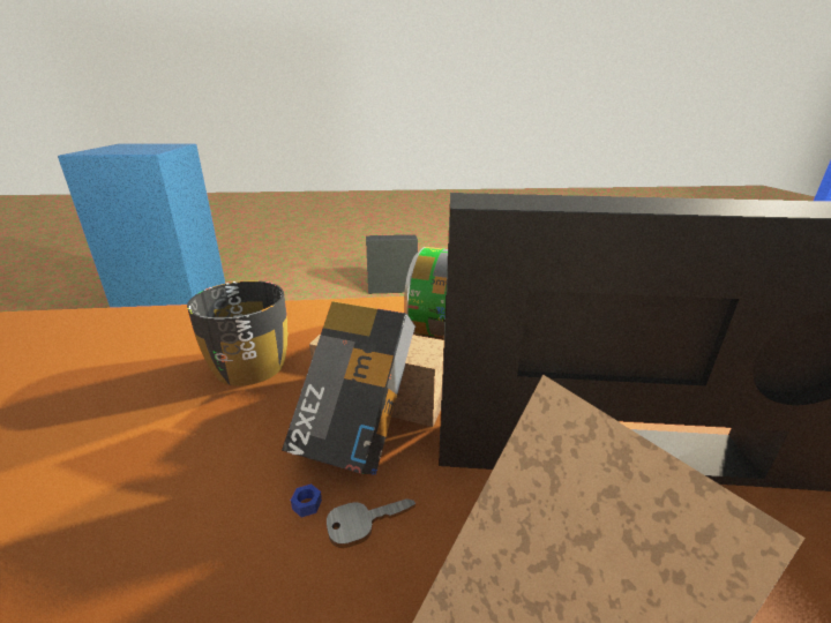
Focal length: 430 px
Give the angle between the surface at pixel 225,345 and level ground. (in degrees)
87
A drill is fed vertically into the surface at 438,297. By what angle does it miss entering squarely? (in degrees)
71
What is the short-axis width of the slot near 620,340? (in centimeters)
5
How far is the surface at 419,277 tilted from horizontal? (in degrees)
50
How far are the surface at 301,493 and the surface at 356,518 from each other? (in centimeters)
3
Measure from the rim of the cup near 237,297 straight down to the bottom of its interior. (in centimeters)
5
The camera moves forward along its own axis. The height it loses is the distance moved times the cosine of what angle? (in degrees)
63
